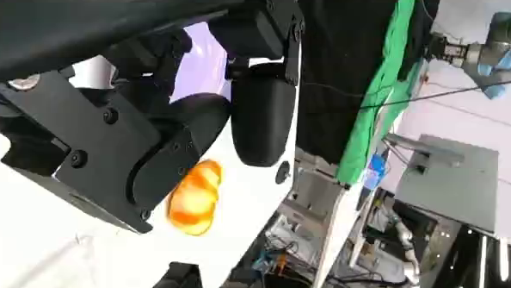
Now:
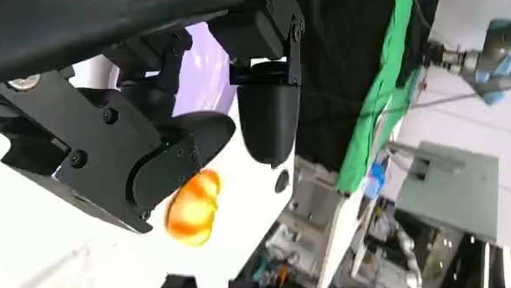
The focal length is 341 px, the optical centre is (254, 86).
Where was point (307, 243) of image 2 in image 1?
[306, 233]
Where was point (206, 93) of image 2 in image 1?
[207, 82]
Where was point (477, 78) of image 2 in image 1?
[480, 71]
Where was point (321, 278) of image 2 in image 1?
[319, 268]
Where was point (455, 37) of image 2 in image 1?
[458, 30]
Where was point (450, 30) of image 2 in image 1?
[453, 23]
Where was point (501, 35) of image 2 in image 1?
[505, 28]
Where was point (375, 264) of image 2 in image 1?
[373, 254]
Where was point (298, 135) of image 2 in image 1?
[299, 128]
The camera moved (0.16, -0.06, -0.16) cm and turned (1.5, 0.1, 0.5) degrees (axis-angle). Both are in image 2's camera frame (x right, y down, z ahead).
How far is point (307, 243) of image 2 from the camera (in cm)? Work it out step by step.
Same point in image 1: (306, 233)
Lens distortion: small
Without the rotation = (306, 233) rotated by (-1.5, -0.1, -0.5) degrees = (307, 243)
Parallax in x = 307 - 307 = 0 px, too small to triangulate
Estimated depth ~ 228.2 cm
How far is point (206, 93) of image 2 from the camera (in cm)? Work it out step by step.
Same point in image 1: (207, 82)
Lens distortion: small
Without the rotation = (207, 82) rotated by (-1.5, -0.1, -0.5) degrees = (206, 91)
Parallax in y = 91 - 93 = -2 px, too small to triangulate
Estimated depth ~ 42.8 cm
